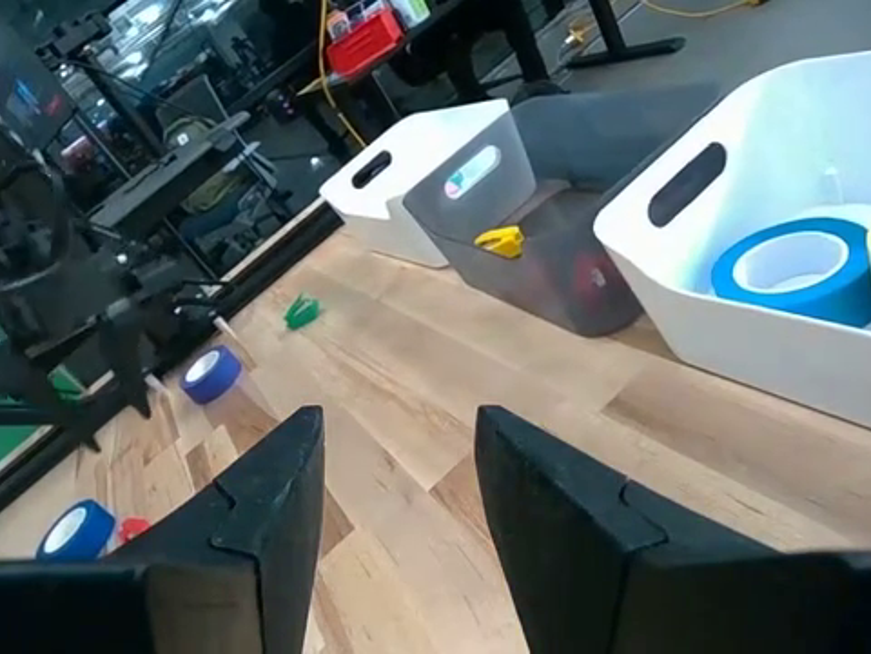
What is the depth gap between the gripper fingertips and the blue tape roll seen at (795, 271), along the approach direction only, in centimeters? That'd be 15.9 cm.
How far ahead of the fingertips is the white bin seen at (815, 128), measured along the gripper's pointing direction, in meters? About 0.202 m.
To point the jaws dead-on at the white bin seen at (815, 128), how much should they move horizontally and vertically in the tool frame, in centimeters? It's 21.5 cm to the right and 4.8 cm up.
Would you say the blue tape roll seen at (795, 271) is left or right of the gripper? Should be right.
